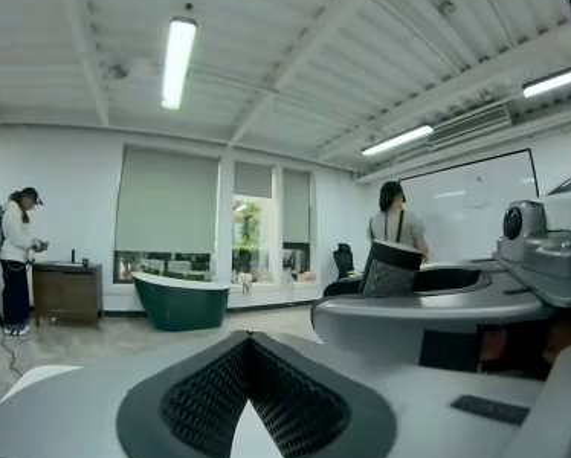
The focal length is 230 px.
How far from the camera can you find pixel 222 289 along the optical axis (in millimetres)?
2846

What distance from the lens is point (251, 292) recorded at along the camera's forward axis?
3.758 m

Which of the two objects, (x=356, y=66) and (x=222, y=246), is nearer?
(x=356, y=66)

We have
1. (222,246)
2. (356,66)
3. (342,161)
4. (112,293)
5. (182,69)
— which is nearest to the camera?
(182,69)

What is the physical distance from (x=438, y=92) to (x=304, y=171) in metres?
2.757

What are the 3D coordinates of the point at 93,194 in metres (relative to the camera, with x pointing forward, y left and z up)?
(2.603, 2.731, 0.488)

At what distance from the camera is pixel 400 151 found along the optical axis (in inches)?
169.06

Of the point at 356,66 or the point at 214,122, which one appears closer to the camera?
the point at 356,66

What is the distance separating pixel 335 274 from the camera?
15.583 ft

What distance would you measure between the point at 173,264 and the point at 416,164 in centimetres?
463.8

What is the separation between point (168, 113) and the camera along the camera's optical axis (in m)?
2.818

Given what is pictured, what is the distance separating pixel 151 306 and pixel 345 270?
3375 mm

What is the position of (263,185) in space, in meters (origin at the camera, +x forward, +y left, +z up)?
(4.150, 0.394, 0.798)

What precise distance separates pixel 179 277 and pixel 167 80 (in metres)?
2.814

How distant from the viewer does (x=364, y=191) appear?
543.2 cm

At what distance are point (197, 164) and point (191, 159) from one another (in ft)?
0.420

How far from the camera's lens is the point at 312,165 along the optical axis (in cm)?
465.3

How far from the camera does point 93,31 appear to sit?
1.204 metres

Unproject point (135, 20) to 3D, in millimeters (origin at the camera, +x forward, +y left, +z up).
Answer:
(1262, 1200, 1789)

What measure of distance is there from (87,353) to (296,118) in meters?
3.885

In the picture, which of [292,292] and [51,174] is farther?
[292,292]

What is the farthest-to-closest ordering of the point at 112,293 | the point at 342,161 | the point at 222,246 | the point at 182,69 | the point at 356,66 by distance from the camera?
the point at 342,161 → the point at 222,246 → the point at 112,293 → the point at 356,66 → the point at 182,69

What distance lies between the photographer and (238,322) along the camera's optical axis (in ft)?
10.283
